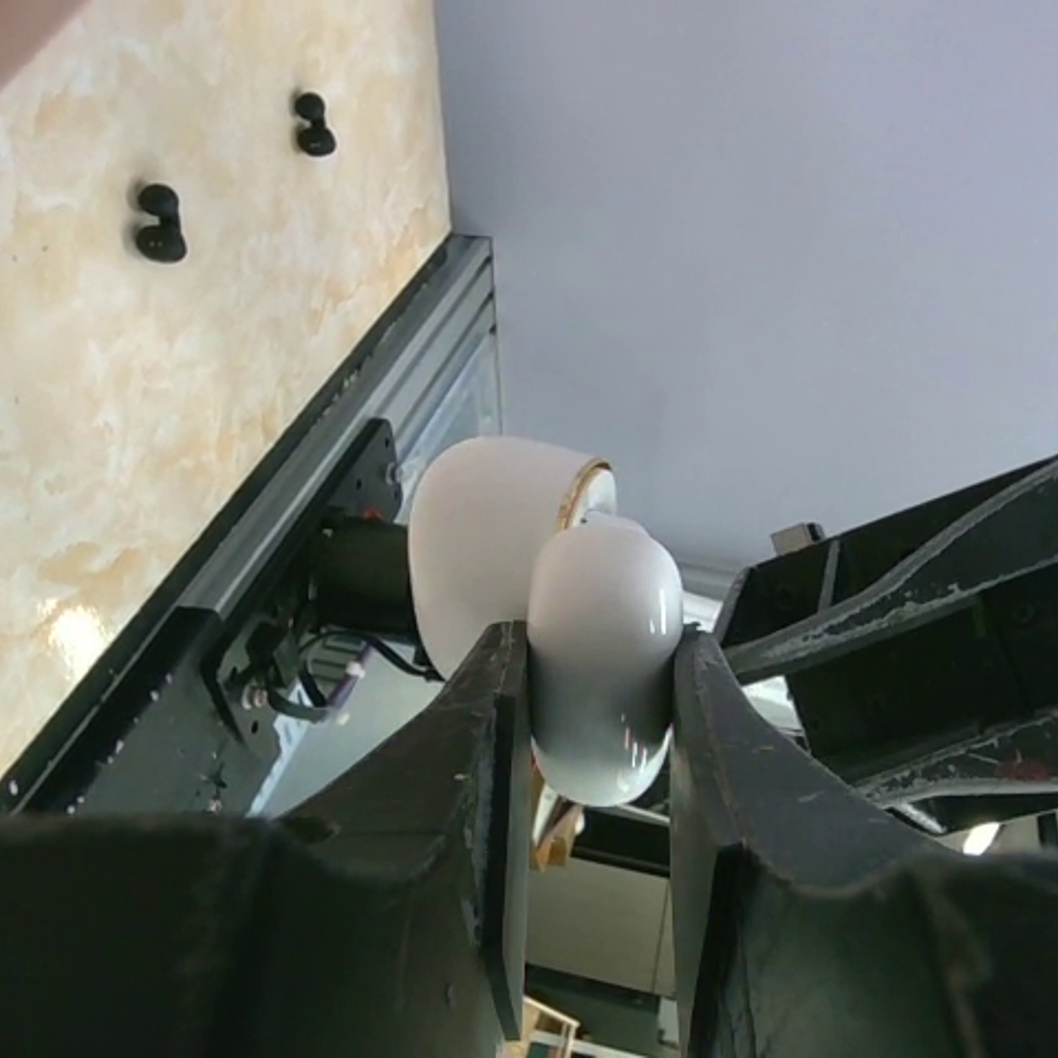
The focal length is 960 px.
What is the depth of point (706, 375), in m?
0.75
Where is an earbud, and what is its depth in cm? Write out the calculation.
Position in the image: (157, 241)
Edges: (149, 186), (164, 262)
Size in the image = sqrt((164 - 149)**2 + (262 - 186)**2) = 77 px
Physical size ~ 2.6 cm
Distance = focal length * physical size / size in the image = 960 * 2.6 / 77 = 32.4 cm
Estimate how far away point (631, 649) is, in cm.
12.9
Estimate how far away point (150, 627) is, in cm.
39.5
